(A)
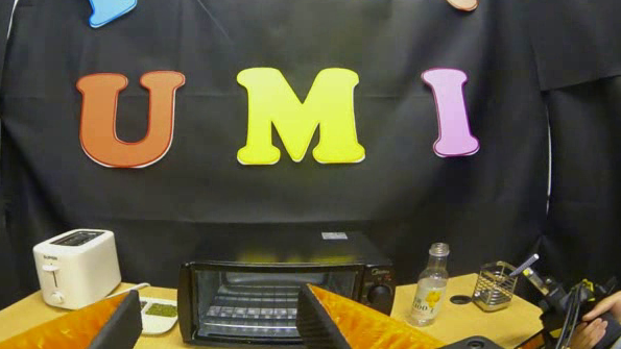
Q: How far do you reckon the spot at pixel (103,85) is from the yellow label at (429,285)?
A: ~984 millimeters.
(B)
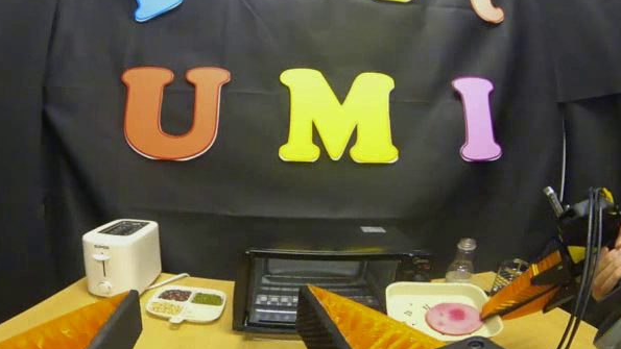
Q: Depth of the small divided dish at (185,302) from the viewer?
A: ~630 millimeters.
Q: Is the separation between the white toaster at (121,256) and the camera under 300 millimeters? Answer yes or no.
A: No.
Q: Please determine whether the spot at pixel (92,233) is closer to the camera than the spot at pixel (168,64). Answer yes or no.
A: Yes.
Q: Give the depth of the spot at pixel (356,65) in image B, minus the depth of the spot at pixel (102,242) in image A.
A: 308 millimeters.
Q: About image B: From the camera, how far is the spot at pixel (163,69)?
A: ~866 millimeters.
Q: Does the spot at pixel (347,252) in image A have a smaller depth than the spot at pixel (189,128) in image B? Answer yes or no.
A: Yes.
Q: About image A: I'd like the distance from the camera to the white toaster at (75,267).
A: ~518 millimeters.
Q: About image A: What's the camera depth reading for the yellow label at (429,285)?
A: ~583 millimeters.
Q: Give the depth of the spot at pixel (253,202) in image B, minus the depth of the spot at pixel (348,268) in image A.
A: 403 millimeters.
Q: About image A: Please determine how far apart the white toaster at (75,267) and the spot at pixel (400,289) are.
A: ~773 millimeters.
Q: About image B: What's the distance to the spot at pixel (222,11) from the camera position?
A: ~887 millimeters.
